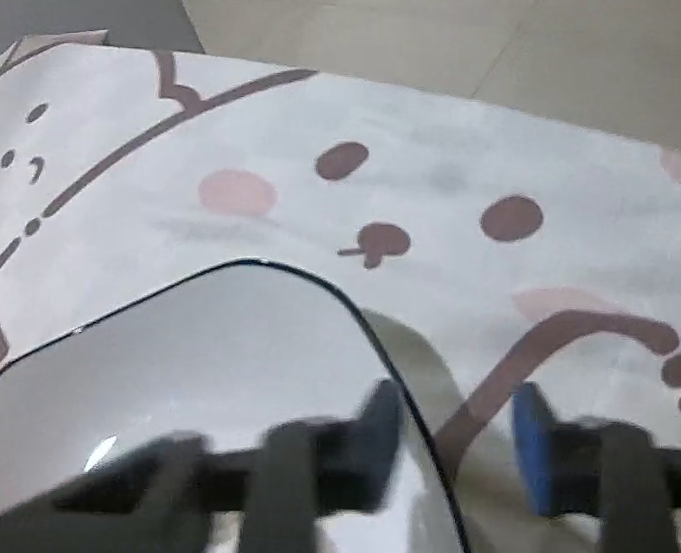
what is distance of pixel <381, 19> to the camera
160.7 centimetres
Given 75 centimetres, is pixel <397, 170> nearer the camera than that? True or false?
True
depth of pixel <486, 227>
29.0 centimetres
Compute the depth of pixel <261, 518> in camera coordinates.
6.9 centimetres
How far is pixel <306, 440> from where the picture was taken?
8.9 centimetres
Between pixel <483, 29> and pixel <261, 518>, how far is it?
158.0 centimetres
